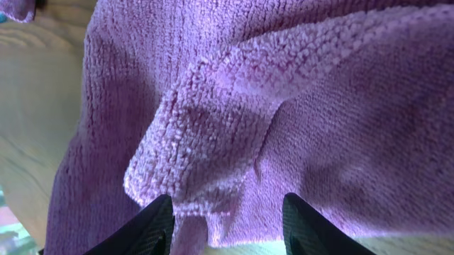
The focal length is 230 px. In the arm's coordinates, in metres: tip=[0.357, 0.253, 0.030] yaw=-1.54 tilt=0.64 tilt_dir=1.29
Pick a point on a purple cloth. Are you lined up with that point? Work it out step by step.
Purple cloth: at (259, 99)
Spot straight below the gripper: (262, 179)
Error right in the image ~ 0.001 m
Error up in the image ~ 0.043 m
Image right, in the arm's axes = (cos(yaw), sin(yaw)) = (cos(-1.54), sin(-1.54)) = (0.031, -1.000)
Image up, in the arm's axes = (-sin(yaw), cos(yaw)) = (1.000, 0.031)
Move = error right * image right + error up * image up = 0.001 * (0.031, -1.000) + 0.043 * (1.000, 0.031) = (0.043, 0.000) m
Goal = tip + move = (0.357, 0.253) + (0.043, 0.000) = (0.400, 0.253) m
Length of the move = sqrt(0.043**2 + 0.000**2) = 0.043 m
Lined up (within 0.02 m)? 0.043 >= 0.02, so no
